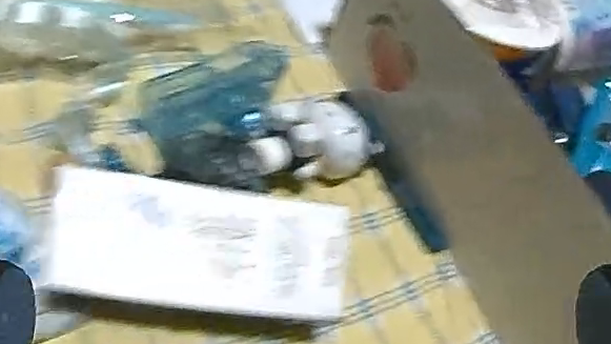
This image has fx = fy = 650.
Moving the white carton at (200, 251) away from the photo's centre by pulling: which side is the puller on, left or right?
Left

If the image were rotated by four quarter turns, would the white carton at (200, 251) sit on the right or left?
Left

